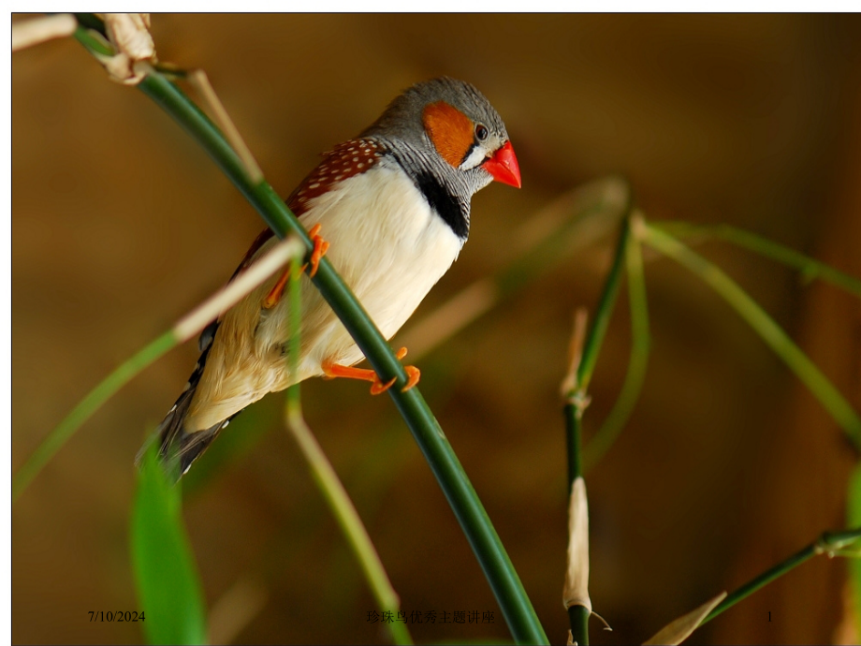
the bird @ (366,242) longest visible dimension:
9.8 centimetres.
object width the bird @ (366,242):
4.5 centimetres.
